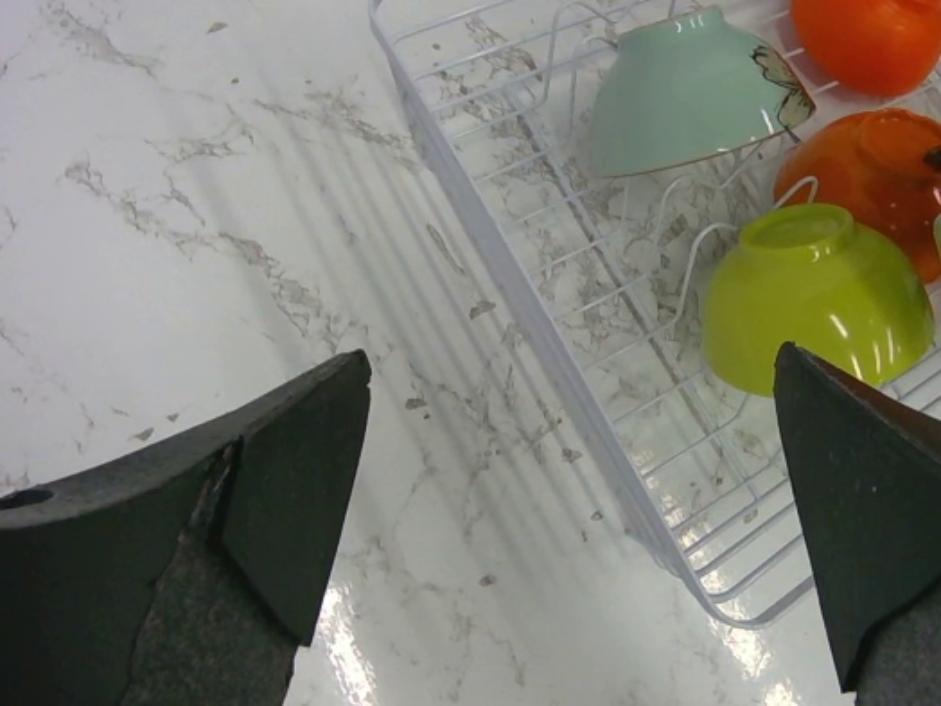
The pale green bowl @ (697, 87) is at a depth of 322 mm.
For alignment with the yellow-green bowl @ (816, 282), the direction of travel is right.
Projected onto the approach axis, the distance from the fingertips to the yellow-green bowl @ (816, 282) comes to 114 mm.
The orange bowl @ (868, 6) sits 395 mm from the gripper's fingertips.
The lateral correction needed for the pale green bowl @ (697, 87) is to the right.
